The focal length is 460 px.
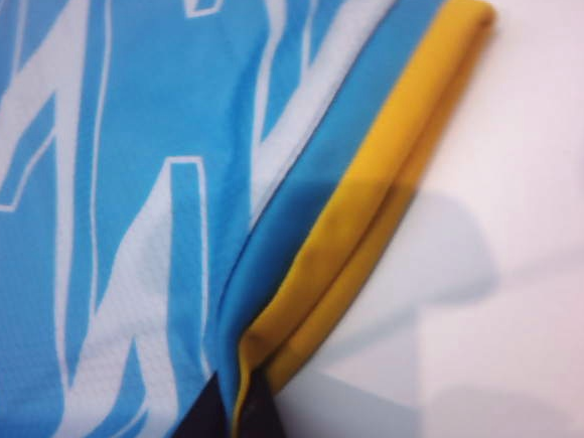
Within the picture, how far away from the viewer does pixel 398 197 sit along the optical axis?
0.360 feet

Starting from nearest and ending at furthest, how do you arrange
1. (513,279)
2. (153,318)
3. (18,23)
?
(513,279) → (153,318) → (18,23)

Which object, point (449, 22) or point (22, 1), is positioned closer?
point (449, 22)

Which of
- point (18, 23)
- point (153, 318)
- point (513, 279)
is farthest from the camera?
point (18, 23)

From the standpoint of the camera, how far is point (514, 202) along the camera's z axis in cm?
10.1

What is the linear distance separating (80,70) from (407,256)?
12.9 centimetres

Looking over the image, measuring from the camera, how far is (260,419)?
0.08 m

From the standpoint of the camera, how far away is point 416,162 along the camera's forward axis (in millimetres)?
110

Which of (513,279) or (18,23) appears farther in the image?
(18,23)

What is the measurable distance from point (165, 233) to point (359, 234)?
56mm

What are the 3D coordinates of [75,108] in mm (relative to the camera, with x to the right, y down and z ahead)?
(-74, -38, 156)

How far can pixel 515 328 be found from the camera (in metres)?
0.10

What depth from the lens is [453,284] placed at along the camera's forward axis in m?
0.10

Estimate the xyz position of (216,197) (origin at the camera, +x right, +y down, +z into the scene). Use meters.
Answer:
(-0.021, -0.006, 0.126)

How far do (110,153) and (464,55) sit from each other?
10.7cm

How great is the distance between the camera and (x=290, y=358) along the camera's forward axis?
11.0 centimetres

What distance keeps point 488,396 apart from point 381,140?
0.06 meters

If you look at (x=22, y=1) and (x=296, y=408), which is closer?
(x=296, y=408)

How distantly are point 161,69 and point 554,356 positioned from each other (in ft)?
0.43

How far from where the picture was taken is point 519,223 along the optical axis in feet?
0.33

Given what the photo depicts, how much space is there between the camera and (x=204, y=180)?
129mm

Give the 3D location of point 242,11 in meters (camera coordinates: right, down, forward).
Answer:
(-0.015, -0.063, 0.139)

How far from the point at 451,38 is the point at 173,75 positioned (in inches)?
3.27
